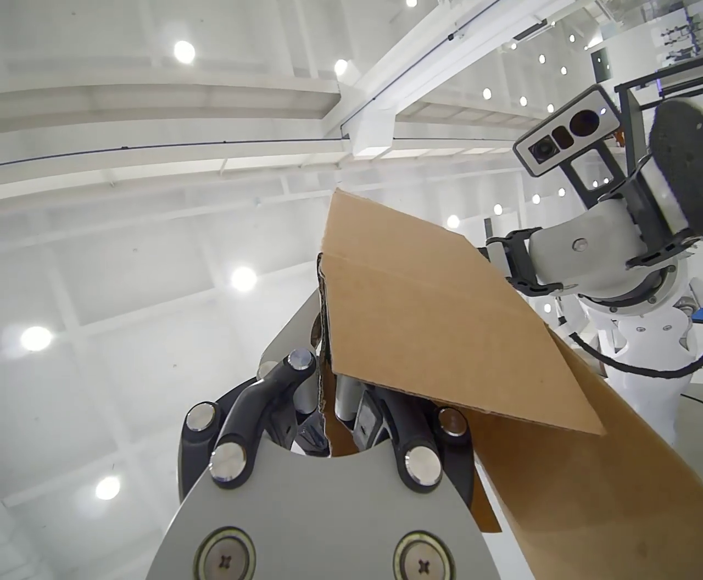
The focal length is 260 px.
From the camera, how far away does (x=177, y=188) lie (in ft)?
10.138

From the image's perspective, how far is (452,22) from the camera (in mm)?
2383

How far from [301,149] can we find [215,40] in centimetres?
150.1

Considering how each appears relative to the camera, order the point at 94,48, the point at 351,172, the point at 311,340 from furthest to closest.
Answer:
the point at 351,172 → the point at 94,48 → the point at 311,340

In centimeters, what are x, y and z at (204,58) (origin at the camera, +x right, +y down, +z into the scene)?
(-149.2, -242.7, 280.1)

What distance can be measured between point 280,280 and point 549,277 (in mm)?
3446

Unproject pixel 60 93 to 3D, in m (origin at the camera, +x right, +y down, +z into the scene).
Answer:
(-2.531, -1.677, 2.157)

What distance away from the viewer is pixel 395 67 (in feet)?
9.276

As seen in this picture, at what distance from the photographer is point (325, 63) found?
132.69 inches

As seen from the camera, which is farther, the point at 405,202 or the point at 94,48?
the point at 405,202

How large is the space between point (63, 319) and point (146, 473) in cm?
202.2

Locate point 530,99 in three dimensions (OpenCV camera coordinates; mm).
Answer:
(3560, -3290, 4540)

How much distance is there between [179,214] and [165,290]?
933 mm

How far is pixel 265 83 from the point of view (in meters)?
2.837

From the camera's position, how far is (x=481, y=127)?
4.586m

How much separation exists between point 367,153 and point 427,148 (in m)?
1.065

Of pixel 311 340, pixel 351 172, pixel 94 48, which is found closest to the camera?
pixel 311 340

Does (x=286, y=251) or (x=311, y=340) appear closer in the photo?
(x=311, y=340)

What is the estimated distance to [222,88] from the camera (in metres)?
2.711

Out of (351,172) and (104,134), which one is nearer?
(104,134)

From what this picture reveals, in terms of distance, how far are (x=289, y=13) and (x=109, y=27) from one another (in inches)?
79.52

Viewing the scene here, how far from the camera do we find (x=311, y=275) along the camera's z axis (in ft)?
11.762

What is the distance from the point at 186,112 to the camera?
2885 mm
